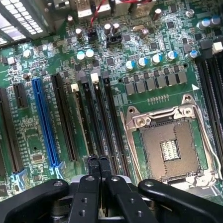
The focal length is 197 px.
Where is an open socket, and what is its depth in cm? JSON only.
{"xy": [171, 146], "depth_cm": 19.5}
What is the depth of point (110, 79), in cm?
20.0
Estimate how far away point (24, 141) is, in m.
0.209
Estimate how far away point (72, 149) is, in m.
0.195
